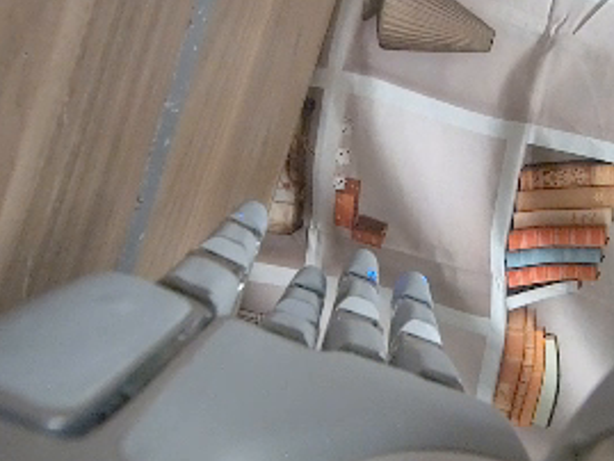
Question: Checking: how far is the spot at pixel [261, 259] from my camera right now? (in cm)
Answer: 53.4

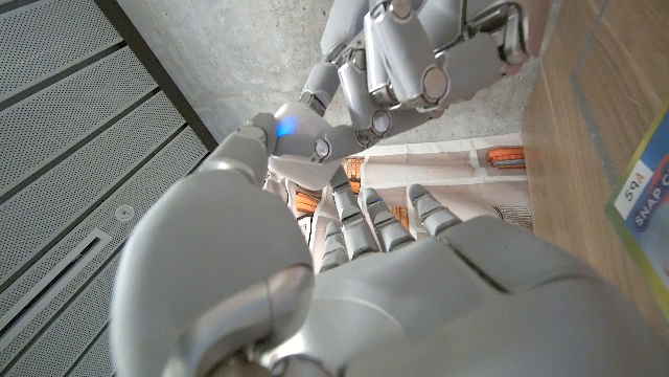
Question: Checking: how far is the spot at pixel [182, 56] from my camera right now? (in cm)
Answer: 105.6

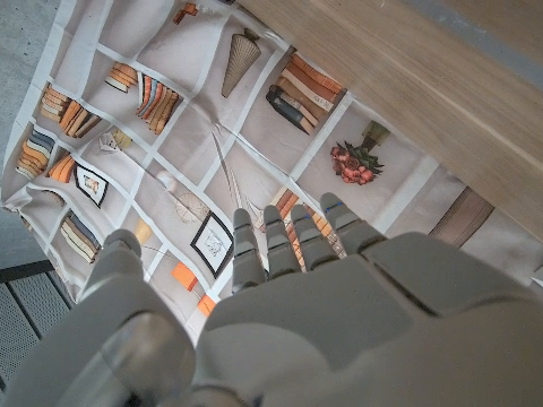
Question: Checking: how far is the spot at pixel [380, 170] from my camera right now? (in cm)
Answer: 50.1

